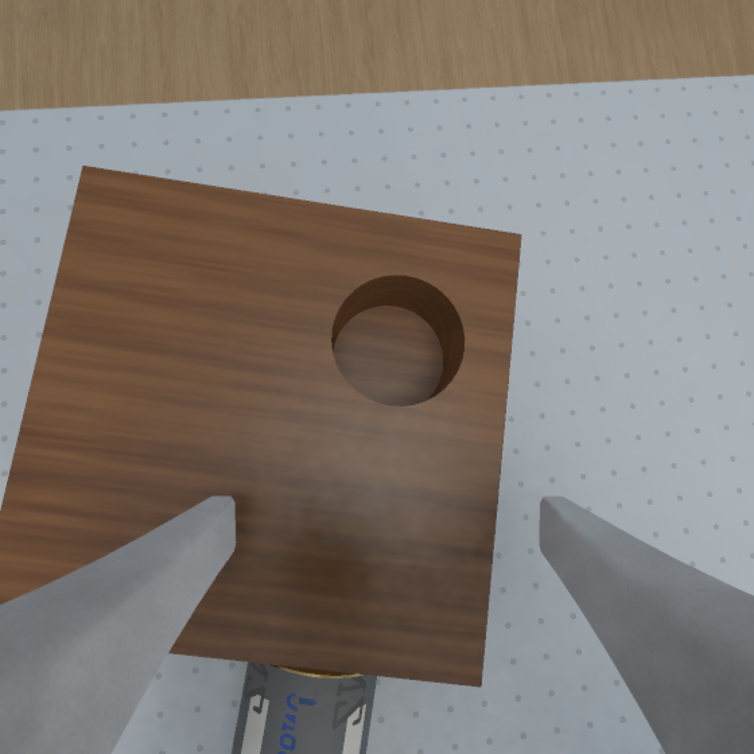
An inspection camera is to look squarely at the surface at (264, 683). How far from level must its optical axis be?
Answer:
49°
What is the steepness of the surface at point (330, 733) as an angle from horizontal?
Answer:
21°
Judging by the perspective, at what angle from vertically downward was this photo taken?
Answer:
10°
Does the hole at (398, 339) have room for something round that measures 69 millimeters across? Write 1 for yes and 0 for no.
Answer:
0
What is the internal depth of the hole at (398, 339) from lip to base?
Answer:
39 millimeters
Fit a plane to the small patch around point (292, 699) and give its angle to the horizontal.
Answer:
13°
